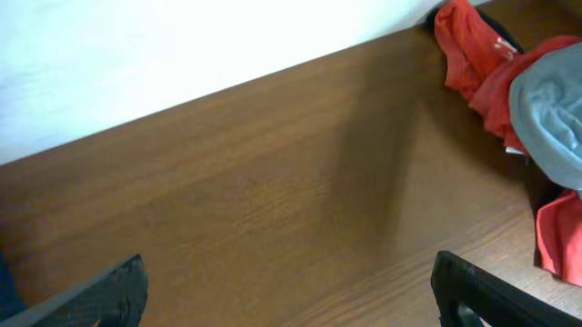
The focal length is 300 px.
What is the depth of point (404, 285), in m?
0.40
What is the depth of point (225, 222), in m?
0.42
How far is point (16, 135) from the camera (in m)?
0.41
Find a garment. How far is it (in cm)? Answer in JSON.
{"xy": [546, 87], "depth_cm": 42.1}
